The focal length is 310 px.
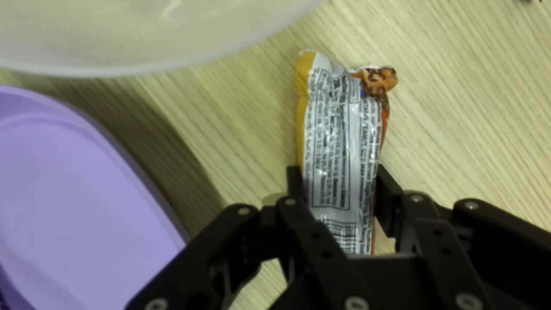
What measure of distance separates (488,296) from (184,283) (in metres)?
0.073

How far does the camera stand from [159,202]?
0.149 m

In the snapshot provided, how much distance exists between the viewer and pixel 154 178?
17.6 centimetres

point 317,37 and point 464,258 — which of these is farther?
point 317,37

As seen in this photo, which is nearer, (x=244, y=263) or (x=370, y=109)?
(x=244, y=263)

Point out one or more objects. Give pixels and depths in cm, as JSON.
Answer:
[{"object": "plate", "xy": [85, 202], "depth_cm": 17.6}, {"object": "snack bar", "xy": [340, 125], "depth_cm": 14.8}]

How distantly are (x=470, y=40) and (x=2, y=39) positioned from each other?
0.638 ft

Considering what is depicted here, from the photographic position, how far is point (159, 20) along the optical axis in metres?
0.159

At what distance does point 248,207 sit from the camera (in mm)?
122

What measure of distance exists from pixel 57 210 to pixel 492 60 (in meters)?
0.251

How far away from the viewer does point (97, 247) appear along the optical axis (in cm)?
18.1

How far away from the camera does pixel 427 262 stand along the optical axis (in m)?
0.082

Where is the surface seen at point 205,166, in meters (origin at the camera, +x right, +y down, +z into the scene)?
(-0.041, 0.009, 0.175)

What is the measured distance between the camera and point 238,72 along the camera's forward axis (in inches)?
6.51

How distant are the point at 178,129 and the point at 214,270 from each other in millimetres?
97

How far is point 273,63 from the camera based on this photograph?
16.5cm

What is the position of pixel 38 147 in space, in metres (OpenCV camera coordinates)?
(-0.129, -0.002, 0.169)

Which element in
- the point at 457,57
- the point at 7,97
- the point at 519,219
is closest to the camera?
the point at 519,219
